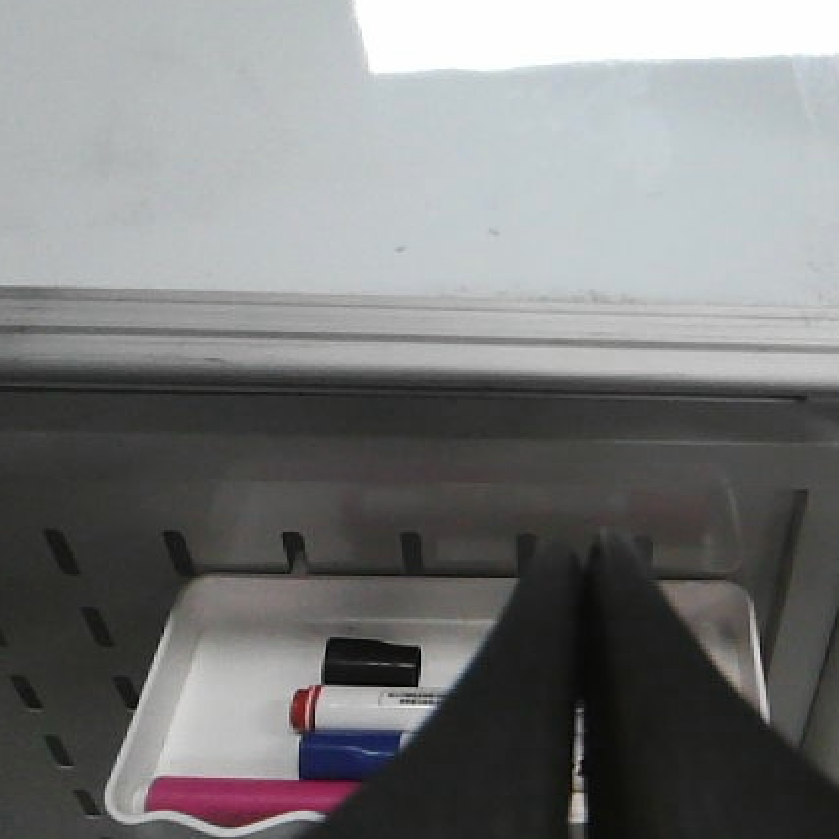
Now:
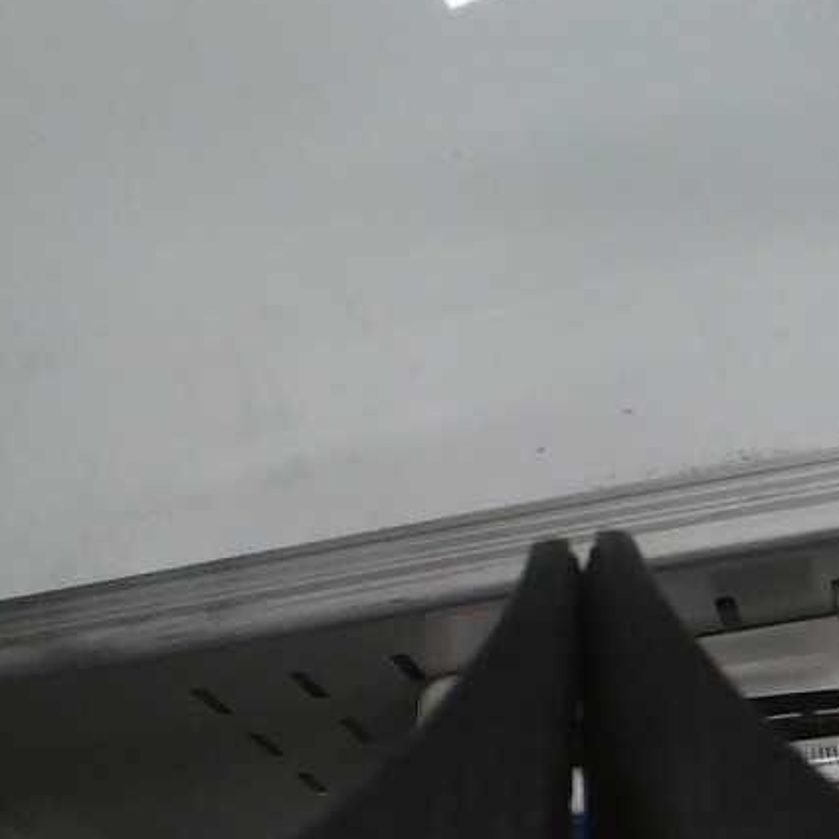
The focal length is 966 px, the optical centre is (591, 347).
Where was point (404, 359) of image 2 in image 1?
[284, 135]
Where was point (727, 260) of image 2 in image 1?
[618, 118]
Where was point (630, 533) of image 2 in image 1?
[467, 342]
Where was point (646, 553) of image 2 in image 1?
[478, 363]
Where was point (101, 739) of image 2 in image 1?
out of view
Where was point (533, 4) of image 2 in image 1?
out of view
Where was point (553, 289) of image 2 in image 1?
[449, 106]
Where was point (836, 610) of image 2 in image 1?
hidden
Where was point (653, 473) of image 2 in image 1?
[504, 294]
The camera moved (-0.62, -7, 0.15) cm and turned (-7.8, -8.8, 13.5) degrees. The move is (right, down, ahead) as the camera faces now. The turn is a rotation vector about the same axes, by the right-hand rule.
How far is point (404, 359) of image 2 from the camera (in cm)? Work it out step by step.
In image 1: (284, 135)
Lens distortion: small
Corrected for the turn = (284, 135) rotated by (7.8, 8.8, -13.5) degrees = (377, 66)
Disparity in y = 66 - 359 = -293 px
Pixels from centre = 66 - 347 = -281 px
Depth = (focal length * move down - pixels from centre * move ahead) / disparity = (966 * (-7) - (-281) * 0.15) / (-293) = (-6762 - (-42.15)) / (-293) = -6719.85 / (-293) = 22.9 cm
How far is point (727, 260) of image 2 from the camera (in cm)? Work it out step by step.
In image 1: (618, 118)
Lens distortion: small
Corrected for the turn = (618, 118) rotated by (7.8, 8.8, -13.5) degrees = (698, -47)
Disparity in y = -47 - 260 = -307 px
Pixels from centre = -47 - 347 = -394 px
Depth = (focal length * move down - pixels from centre * move ahead) / disparity = (966 * (-7) - (-394) * 0.15) / (-307) = (-6762 - (-59.1)) / (-307) = -6702.9 / (-307) = 21.8 cm
